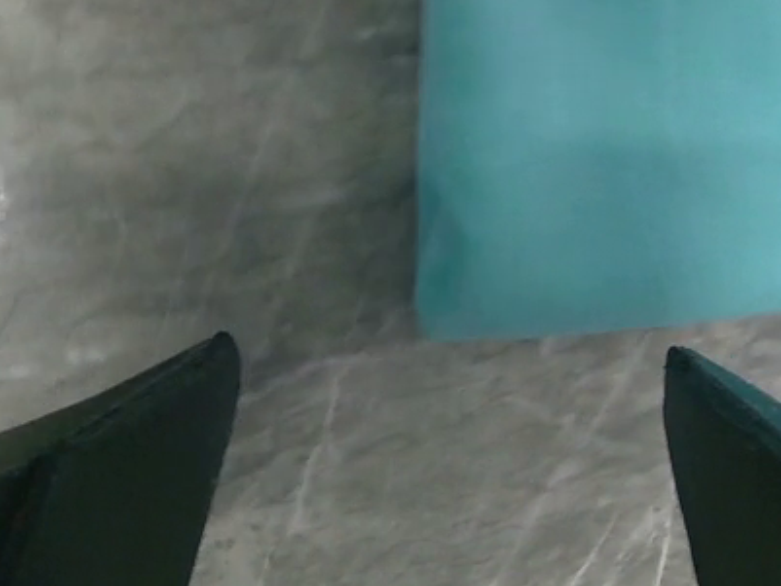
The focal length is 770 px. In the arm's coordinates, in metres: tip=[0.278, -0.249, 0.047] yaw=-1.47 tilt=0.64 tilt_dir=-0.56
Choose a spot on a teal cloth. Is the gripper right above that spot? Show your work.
Teal cloth: at (764, 55)
Spot straight below the gripper: (396, 297)
Error right in the image ≈ 0.080 m
Error up in the image ≈ 0.054 m
Image right, in the arm's axes = (cos(yaw), sin(yaw)) = (cos(-1.47), sin(-1.47)) = (0.101, -0.995)
Image up, in the arm's axes = (-sin(yaw), cos(yaw)) = (0.995, 0.101)
Move = error right * image right + error up * image up = 0.080 * (0.101, -0.995) + 0.054 * (0.995, 0.101) = (0.062, -0.074) m
Goal = tip + move = (0.278, -0.249) + (0.062, -0.074) = (0.340, -0.323) m
Length of the move = sqrt(0.062^2 + (-0.074)^2) = 0.097 m
Lined up (within 0.02 m)? 0.097 >= 0.02, so no
